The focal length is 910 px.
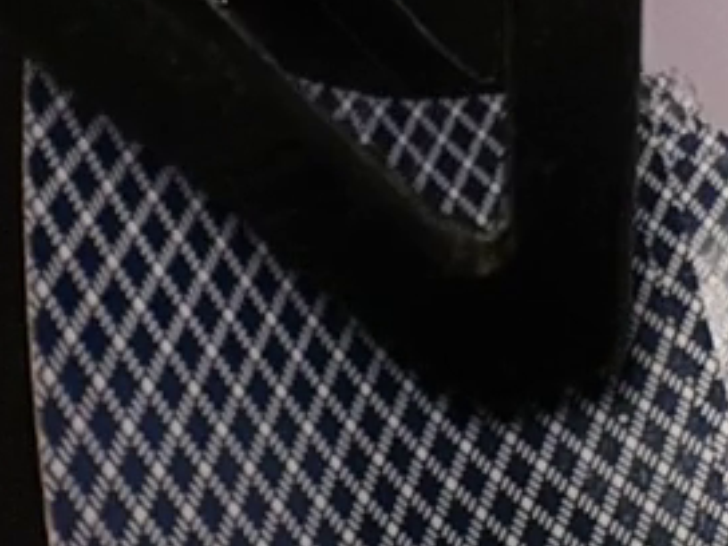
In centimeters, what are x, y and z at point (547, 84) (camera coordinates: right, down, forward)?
(1.3, -1.4, 6.4)

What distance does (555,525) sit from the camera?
0.070 metres

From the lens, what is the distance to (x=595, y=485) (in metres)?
0.072

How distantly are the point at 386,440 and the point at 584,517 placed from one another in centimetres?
1.8

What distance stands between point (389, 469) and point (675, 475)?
26 mm

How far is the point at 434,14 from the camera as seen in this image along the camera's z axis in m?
0.562

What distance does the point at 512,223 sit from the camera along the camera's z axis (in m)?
0.070

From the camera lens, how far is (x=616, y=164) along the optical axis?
0.067 metres

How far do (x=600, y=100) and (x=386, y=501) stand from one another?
3.3cm

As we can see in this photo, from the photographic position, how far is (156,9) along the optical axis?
0.062m

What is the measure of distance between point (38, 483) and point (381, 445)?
0.278 m

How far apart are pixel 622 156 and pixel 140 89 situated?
3.6 cm

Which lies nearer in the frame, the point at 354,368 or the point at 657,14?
the point at 354,368

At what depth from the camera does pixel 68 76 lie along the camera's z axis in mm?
64

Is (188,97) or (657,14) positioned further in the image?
(657,14)

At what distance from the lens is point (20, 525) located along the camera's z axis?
0.299 m

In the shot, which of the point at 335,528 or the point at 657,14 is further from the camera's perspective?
the point at 657,14

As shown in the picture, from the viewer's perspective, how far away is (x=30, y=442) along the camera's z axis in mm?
316

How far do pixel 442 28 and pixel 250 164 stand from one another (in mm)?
514

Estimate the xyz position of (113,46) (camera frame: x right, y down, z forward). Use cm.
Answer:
(-1.8, -1.6, 6.3)

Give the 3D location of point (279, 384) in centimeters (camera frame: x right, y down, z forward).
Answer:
(-0.6, 0.8, 6.5)
